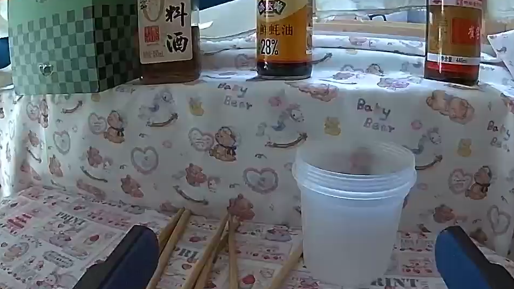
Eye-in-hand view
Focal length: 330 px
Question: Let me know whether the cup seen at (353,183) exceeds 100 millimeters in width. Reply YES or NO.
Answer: NO

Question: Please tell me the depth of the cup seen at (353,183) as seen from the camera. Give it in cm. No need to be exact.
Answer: 22 centimeters

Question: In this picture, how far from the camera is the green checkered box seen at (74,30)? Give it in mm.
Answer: 283 millimeters

